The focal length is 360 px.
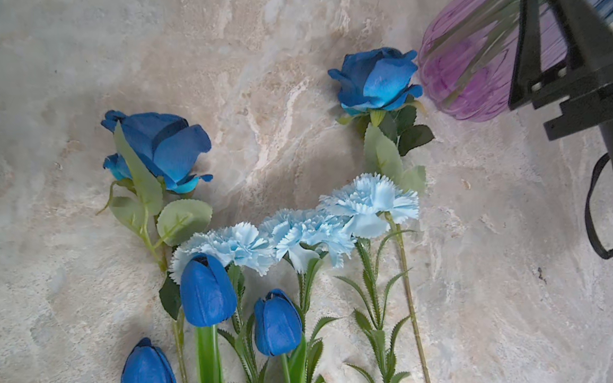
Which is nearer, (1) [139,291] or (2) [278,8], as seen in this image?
(1) [139,291]

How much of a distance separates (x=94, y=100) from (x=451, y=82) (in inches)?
11.61

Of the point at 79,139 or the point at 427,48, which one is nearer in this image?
the point at 79,139

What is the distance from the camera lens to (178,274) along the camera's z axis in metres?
0.228

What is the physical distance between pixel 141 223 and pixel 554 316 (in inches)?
14.95

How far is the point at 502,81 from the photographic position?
0.308 meters

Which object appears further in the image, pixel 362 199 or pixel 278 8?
pixel 278 8

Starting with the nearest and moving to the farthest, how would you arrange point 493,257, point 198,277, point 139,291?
point 198,277
point 139,291
point 493,257

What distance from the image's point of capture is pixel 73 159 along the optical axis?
10.14 inches

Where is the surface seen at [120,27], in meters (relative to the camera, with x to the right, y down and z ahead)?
(-0.147, -0.119, 0.287)

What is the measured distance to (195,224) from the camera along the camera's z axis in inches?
9.32

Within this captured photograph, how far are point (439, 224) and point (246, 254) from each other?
0.616 feet

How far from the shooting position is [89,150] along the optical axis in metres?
0.262

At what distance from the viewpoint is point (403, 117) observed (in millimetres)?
320

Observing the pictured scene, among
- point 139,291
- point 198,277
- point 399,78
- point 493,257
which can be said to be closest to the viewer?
point 198,277

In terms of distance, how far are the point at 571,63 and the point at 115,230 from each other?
1.034 feet

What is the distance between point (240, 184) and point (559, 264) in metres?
0.323

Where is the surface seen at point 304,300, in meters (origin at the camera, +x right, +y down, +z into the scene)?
(-0.002, 0.079, 0.267)

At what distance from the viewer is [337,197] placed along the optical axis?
0.259m

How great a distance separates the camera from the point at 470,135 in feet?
1.165

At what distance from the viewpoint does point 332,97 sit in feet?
1.062

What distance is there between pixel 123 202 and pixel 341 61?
0.710 feet

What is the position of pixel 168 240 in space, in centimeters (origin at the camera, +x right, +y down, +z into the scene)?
(-9.2, 3.2, 23.4)
